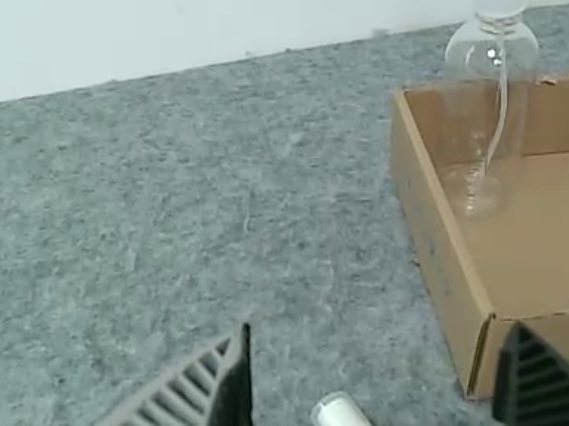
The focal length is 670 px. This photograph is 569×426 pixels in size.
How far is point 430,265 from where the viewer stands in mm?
273

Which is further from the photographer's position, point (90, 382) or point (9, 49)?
point (9, 49)

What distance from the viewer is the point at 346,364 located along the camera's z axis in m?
0.254

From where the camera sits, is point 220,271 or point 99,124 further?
point 99,124

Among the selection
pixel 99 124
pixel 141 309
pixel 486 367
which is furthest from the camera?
pixel 99 124

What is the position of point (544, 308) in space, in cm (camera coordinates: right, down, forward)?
(11.2, 4.1, 28.1)

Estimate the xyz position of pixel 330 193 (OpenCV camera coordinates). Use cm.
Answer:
(2.3, -1.0, 32.8)

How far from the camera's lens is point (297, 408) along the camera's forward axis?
0.242m

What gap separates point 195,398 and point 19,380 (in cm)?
19.1

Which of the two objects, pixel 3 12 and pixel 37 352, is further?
pixel 3 12

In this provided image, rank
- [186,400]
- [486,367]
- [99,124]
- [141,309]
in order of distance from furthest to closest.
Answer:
1. [99,124]
2. [141,309]
3. [486,367]
4. [186,400]

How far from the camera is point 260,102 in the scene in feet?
1.294

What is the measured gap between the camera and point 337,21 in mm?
462

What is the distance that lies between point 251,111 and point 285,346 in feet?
0.552

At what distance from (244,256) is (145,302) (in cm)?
4.7

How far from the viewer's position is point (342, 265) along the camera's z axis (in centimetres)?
29.3

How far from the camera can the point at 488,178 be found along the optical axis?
1.060ft

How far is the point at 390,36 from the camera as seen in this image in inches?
17.83

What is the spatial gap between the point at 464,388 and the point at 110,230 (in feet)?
0.588

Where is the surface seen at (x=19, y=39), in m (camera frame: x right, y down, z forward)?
(-0.159, -0.104, 0.417)

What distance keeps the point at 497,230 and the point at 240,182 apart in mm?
130

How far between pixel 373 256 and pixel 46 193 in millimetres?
169

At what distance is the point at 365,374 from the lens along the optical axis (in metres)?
0.250
